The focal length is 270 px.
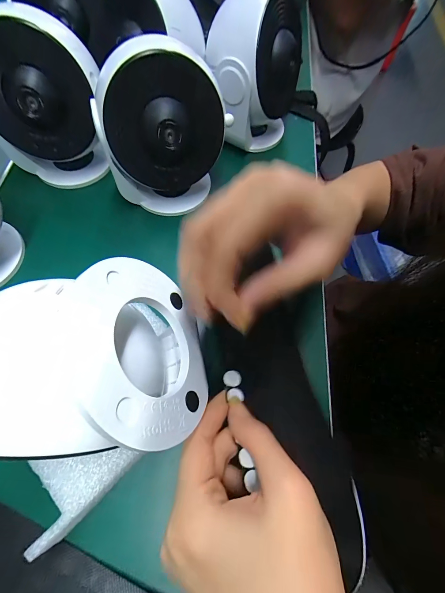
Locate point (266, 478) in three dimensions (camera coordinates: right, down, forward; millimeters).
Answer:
(19, 78, 113)

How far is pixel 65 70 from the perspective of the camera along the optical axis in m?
0.232

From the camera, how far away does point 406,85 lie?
2.735 ft

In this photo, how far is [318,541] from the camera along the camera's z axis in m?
0.101

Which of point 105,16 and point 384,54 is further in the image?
point 384,54

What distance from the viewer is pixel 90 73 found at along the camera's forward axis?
24.1 cm

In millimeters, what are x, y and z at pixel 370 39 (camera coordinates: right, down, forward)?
(312, -541, 612)

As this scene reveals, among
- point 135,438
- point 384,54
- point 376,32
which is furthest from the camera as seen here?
point 384,54

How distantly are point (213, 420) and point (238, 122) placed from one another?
300 millimetres

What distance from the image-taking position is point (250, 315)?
13.1 cm

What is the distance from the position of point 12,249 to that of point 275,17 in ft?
1.062

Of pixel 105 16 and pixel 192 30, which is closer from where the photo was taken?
pixel 192 30

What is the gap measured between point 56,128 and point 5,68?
0.047m

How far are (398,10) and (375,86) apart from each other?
0.610 feet

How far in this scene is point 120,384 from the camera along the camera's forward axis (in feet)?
0.331

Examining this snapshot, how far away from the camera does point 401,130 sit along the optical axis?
101.0 cm

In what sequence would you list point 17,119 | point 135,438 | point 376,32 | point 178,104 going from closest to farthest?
point 135,438 → point 178,104 → point 17,119 → point 376,32

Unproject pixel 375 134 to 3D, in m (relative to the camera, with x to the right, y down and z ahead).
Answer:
(0.512, -0.537, 0.952)

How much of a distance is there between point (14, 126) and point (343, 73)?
28.71 inches

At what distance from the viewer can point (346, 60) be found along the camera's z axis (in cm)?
65.1

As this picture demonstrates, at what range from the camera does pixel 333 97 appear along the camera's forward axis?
71.2cm

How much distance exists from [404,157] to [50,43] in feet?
1.042

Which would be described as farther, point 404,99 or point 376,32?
point 404,99
